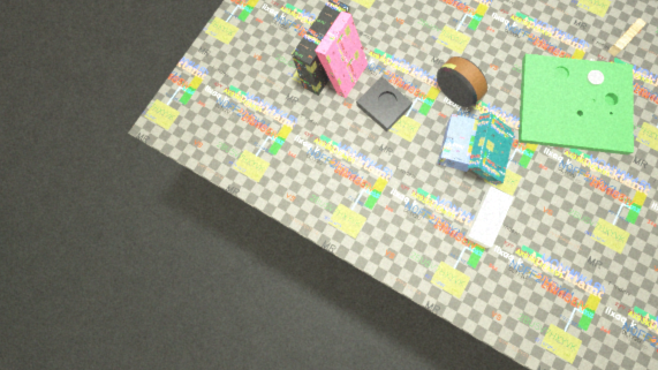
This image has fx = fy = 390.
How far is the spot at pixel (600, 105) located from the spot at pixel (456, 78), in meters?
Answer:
about 0.264m
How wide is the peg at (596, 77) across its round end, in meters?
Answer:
about 0.026m
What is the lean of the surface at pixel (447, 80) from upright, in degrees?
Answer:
about 0°
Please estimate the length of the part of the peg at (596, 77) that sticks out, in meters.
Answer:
about 0.006m
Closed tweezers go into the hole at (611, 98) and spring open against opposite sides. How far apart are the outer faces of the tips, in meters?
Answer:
about 0.023m
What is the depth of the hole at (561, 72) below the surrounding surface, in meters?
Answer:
about 0.005m
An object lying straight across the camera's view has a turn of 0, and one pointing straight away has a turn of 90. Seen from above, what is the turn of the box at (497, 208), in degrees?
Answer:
about 62°
